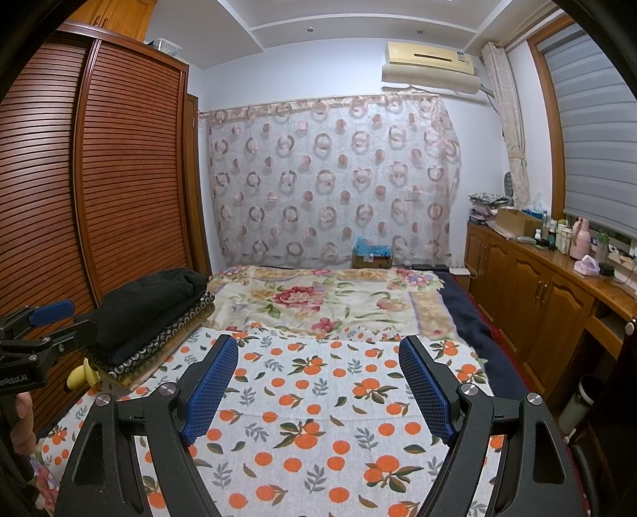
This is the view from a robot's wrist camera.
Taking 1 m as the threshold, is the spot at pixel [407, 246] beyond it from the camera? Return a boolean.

true

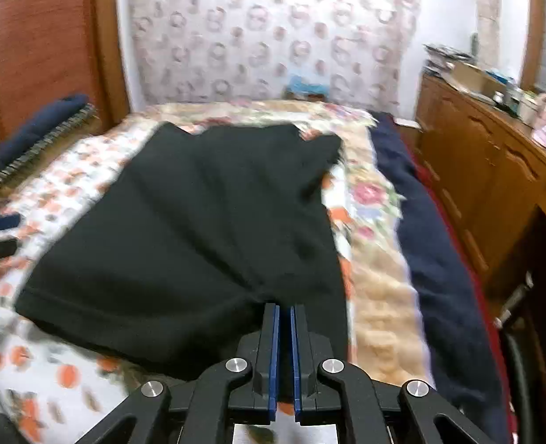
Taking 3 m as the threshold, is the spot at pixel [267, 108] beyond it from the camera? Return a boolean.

false

